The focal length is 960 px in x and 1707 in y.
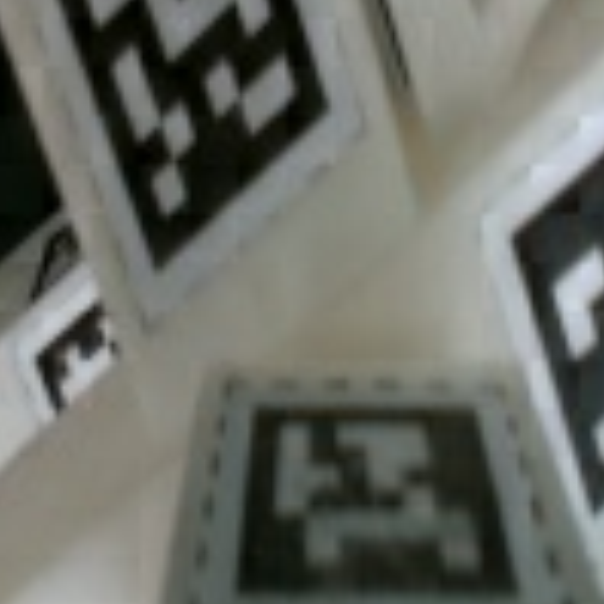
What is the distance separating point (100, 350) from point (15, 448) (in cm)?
1.9

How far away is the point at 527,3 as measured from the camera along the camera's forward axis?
0.328ft

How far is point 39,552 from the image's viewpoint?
0.106 m

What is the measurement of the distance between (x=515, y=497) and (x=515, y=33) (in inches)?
1.54

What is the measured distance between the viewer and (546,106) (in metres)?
0.094

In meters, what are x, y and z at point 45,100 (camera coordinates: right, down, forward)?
(-0.025, -0.011, 0.093)

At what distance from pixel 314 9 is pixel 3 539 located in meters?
0.054

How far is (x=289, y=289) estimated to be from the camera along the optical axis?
0.319 feet

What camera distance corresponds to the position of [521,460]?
74 millimetres

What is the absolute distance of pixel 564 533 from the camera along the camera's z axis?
2.65 inches

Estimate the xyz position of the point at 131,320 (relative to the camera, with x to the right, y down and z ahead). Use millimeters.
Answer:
(-17, 1, 98)

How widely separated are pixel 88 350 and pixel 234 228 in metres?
0.085

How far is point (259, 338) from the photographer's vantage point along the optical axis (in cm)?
9.8

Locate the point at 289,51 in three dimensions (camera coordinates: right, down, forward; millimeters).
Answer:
(-1, -14, 92)

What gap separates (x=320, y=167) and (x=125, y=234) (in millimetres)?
20

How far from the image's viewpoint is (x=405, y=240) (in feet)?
0.316

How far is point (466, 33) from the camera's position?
0.100 m

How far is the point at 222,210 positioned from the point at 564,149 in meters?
0.034
